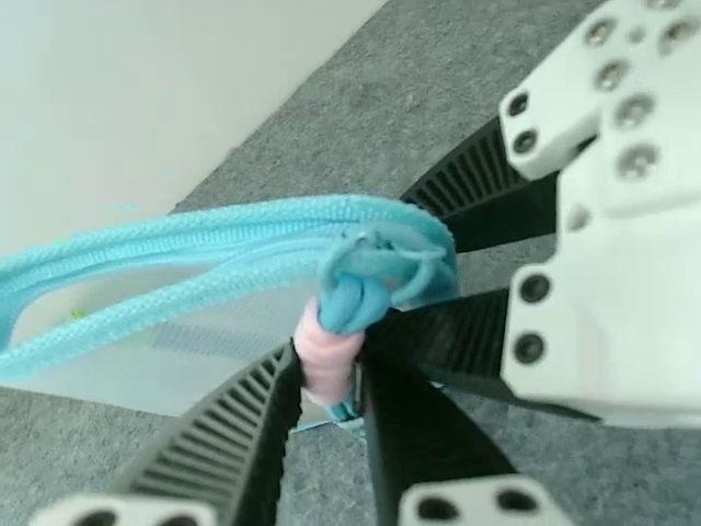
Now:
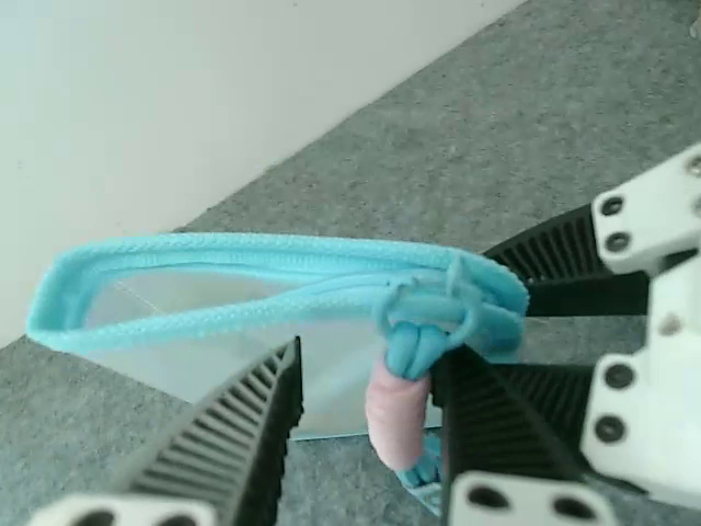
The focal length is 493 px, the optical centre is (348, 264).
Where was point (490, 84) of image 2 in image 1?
[439, 23]
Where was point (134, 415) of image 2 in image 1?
[137, 422]
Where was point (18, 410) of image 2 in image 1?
[26, 436]
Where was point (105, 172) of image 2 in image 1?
[62, 186]
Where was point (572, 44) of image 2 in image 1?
out of view
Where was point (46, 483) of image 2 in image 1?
[64, 502]
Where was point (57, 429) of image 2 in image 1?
[66, 448]
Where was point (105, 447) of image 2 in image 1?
[115, 458]
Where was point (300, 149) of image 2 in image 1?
[259, 126]
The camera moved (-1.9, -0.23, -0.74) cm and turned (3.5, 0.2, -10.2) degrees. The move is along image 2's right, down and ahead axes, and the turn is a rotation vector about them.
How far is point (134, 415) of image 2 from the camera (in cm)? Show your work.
Same point in image 1: (137, 422)
Lens distortion: small
Without the rotation = (137, 422) rotated by (-3.5, -0.2, 10.2) degrees = (103, 415)
Disparity in x = 103 - 134 = -31 px
Pixels from centre = 103 - 348 = -245 px
Depth = (focal length · move right - pixels from centre · move ahead) / disparity = (493 · (-1.9) - (-245) · (-0.74)) / (-31) = (-936.7 - 181.3) / (-31) = -1118 / (-31) = 36.1 cm
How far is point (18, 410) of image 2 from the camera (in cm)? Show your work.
Same point in image 1: (26, 436)
Lens distortion: small
Without the rotation = (26, 436) rotated by (-3.5, -0.2, 10.2) degrees = (-12, 409)
Disparity in x = -12 - 18 = -30 px
Pixels from centre = -12 - 348 = -360 px
Depth = (focal length · move right - pixels from centre · move ahead) / disparity = (493 · (-1.9) - (-360) · (-0.74)) / (-30) = (-936.7 - 266.4) / (-30) = -1203.1 / (-30) = 40.1 cm
